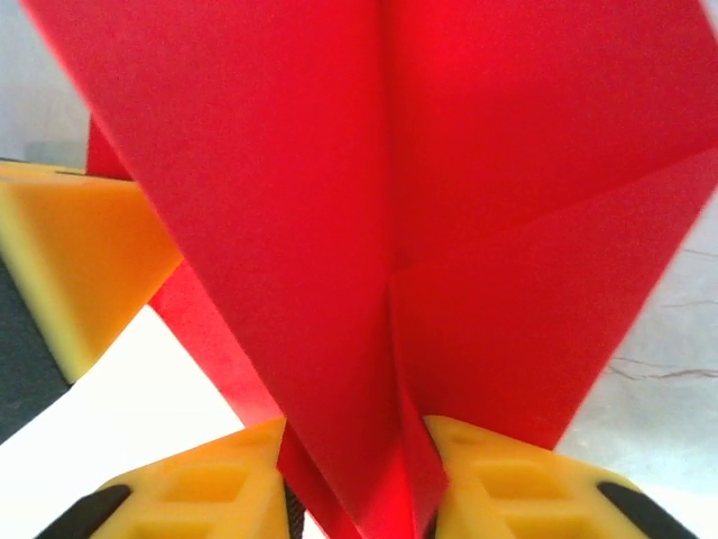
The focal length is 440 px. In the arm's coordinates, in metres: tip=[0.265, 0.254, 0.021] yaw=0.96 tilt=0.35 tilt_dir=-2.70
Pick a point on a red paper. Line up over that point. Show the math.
Red paper: at (509, 154)
Spot straight below the gripper: (360, 437)
Offset right in the picture ≈ 0.025 m
Offset up in the picture ≈ 0.057 m
Picture right, in the arm's axes = (cos(yaw), sin(yaw)) = (cos(0.96), sin(0.96)) = (0.574, 0.819)
Picture up, in the arm's axes = (-sin(yaw), cos(yaw)) = (-0.819, 0.574)
Move = offset right × picture right + offset up × picture up = 0.025 × (0.574, 0.819) + 0.057 × (-0.819, 0.574) = (-0.032, 0.053) m
Target = tip + move = (0.265, 0.254) + (-0.032, 0.053) = (0.233, 0.307) m
Length of the move = √((-0.032)² + 0.053²) = 0.062 m
Lined up before moving (within 0.02 m)? 0.062 ≥ 0.02, so no
